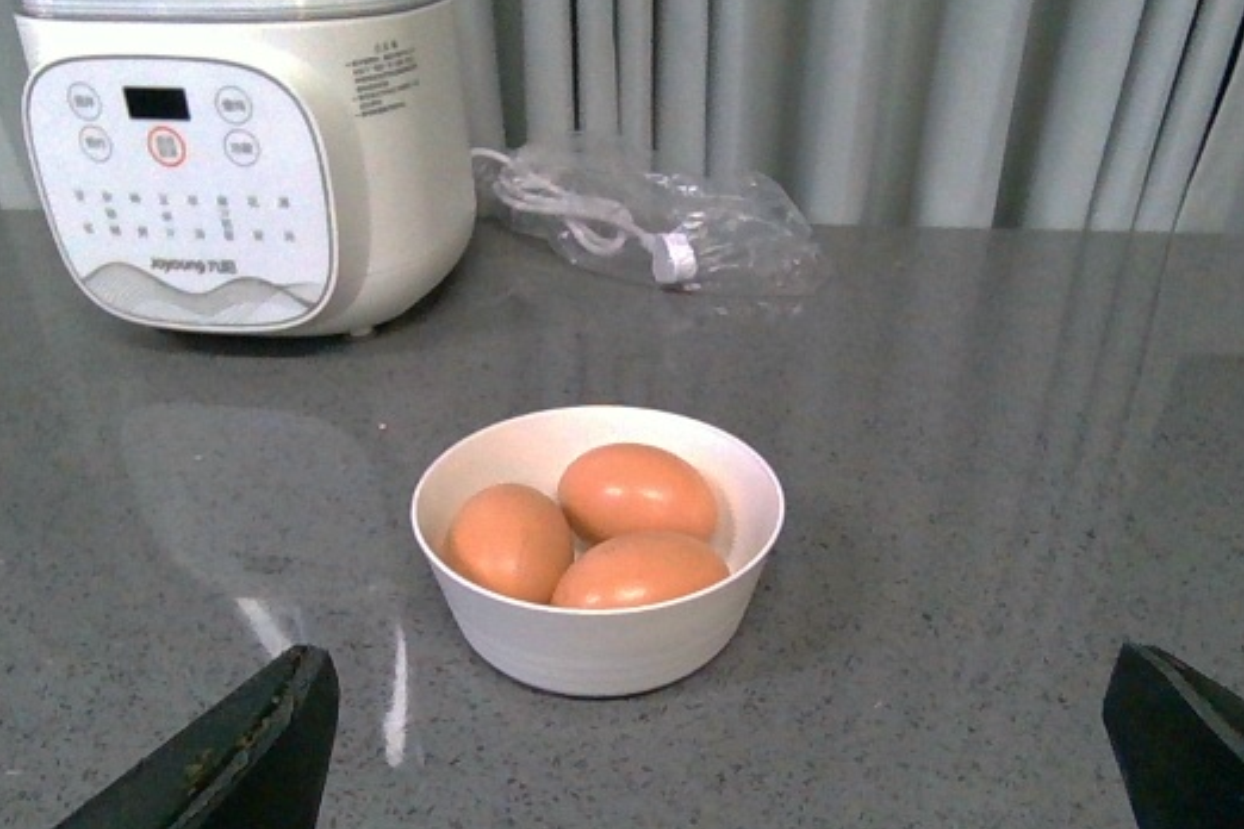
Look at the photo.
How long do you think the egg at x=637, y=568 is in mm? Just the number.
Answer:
49
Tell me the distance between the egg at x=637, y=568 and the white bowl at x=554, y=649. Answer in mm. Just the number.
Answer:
33
